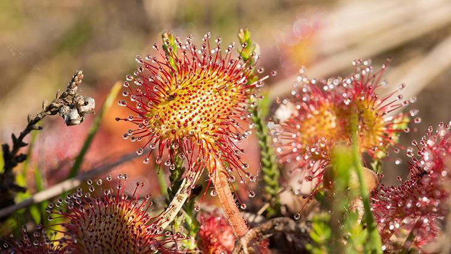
In camera coordinates, the green grass blade seen at [94, 129] has a depth of 6.6 centimetres.
The estimated depth of the green stem seen at [267, 162] from the camera is 6.1 centimetres.
The spot at [429, 175] has a depth from the camera of 4.7 centimetres.
The vector from the green stem seen at [267, 162] to the green grass blade seen at [94, 129] has a length of 1.7 centimetres.
The camera sees the spot at [179, 164] at a depth of 5.3 centimetres.
The Euclidean distance from the spot at [183, 108] to the spot at [312, 122] measures 1.1 centimetres.
The spot at [183, 108] lies at roughly 5.0 centimetres from the camera.
Seen from the camera, the spot at [312, 122] lies at a depth of 5.5 centimetres.
